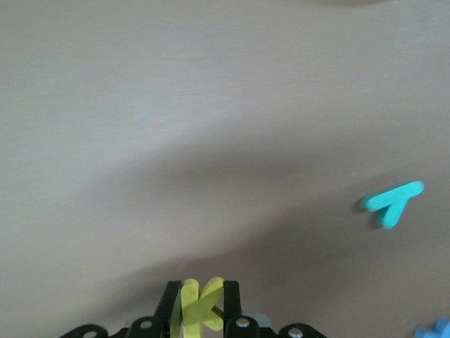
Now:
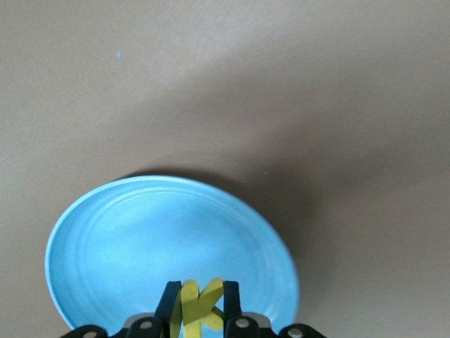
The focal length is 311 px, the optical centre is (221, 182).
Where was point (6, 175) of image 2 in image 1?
out of view
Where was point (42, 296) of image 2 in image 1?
out of view
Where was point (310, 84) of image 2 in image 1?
out of view
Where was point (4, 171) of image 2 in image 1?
out of view
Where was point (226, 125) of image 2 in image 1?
out of view
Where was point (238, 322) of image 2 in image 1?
on the gripper
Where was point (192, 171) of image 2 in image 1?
out of view
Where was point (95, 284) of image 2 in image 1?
out of view
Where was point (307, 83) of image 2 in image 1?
out of view
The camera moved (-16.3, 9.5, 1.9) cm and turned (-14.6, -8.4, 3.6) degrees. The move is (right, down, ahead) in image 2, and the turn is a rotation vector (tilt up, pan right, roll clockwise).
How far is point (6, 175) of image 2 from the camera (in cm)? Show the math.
Match in image 1: out of view, so can't triangulate
Estimated depth ≈ 24.3 cm
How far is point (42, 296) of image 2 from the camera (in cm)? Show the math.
Match in image 1: out of view, so can't triangulate
Estimated depth ≈ 28.7 cm
